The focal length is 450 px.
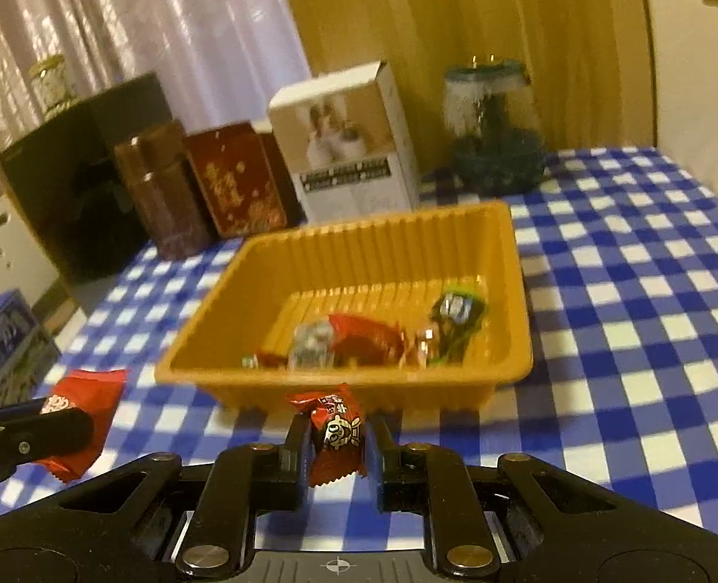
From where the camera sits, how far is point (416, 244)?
429 millimetres

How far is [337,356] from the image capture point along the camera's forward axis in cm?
34.8

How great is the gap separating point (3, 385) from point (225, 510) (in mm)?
973

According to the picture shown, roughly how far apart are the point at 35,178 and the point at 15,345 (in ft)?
1.193

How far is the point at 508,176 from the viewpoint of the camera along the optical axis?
52.1 centimetres

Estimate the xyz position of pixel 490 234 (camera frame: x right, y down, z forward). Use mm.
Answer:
(120, -53, 395)

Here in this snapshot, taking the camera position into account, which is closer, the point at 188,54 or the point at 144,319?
the point at 144,319

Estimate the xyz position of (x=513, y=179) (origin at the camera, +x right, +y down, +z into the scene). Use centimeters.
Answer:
(19.0, -13.9, 52.2)

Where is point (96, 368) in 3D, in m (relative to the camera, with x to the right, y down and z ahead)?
(-0.306, 0.087, 0.456)

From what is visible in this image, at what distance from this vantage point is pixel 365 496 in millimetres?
268

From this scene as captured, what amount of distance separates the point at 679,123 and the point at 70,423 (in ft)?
2.434

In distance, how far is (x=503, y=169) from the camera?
20.34 inches

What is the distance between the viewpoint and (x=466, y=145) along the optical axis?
20.55 inches

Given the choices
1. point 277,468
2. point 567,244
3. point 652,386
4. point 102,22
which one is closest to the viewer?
point 277,468

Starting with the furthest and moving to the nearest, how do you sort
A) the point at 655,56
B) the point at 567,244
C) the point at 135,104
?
the point at 135,104
the point at 655,56
the point at 567,244

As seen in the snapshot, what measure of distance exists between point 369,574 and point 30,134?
1.013 meters

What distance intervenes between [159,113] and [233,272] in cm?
70.9

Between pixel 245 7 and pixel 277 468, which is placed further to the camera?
pixel 245 7

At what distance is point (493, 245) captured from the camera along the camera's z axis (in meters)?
0.388

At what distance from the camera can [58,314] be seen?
1346 mm

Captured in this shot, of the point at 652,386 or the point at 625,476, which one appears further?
the point at 652,386

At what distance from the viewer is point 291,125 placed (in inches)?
19.44

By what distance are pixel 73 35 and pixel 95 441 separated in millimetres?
1727
